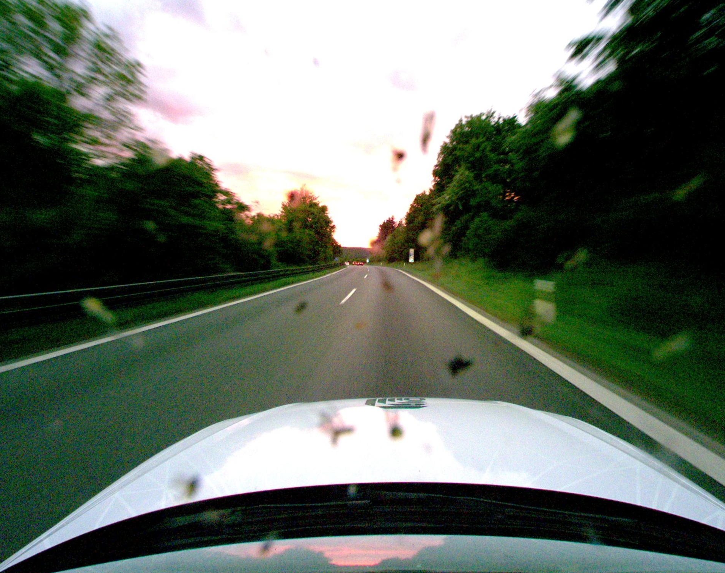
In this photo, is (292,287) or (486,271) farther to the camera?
(292,287)

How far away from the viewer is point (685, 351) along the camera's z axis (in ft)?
14.5

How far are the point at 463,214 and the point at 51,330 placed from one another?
33.4 m

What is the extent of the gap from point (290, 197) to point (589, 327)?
7427 cm

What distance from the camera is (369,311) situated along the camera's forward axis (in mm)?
10810

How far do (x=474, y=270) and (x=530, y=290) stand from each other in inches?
446

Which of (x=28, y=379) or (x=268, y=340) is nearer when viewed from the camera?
(x=28, y=379)

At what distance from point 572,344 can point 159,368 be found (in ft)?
20.7

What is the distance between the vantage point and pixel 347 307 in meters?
12.0

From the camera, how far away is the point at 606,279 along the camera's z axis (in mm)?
9018

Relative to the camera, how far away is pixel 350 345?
6.66m

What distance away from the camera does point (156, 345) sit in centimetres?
725

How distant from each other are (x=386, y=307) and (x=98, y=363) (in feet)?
24.8

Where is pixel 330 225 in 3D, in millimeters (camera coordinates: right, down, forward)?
(-4975, -9754, 59082)

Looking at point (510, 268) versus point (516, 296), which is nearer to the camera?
point (516, 296)

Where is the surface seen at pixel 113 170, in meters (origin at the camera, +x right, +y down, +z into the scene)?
(-11.63, -5.41, 17.97)

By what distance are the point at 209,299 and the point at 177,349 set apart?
22.7 ft

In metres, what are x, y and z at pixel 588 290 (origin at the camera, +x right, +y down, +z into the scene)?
(5.30, 0.08, 8.34)

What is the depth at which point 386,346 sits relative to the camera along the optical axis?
6.49 m

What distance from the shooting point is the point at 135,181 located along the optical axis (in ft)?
58.8

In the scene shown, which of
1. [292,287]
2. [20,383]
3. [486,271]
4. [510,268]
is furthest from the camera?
[292,287]

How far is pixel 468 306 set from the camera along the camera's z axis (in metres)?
11.4

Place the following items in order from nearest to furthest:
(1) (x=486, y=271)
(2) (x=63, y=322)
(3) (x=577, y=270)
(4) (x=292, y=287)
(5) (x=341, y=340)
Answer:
1. (5) (x=341, y=340)
2. (2) (x=63, y=322)
3. (3) (x=577, y=270)
4. (1) (x=486, y=271)
5. (4) (x=292, y=287)
